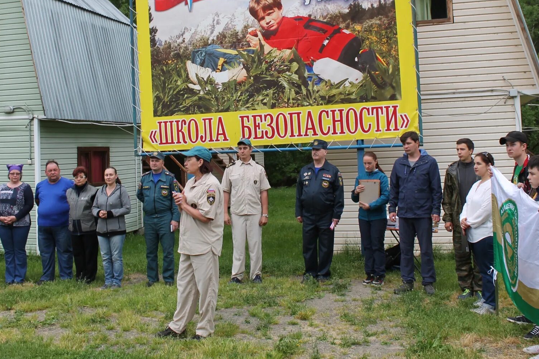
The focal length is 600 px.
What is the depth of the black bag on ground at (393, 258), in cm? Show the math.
Opposite edges: (396, 243), (396, 269)
Actual size ≈ 41.0 cm
Apparent size = 269 - 243 = 26 px
Distance = focal length × actual size / apparent size = 600 × 41.0 / 26 = 946.2 cm
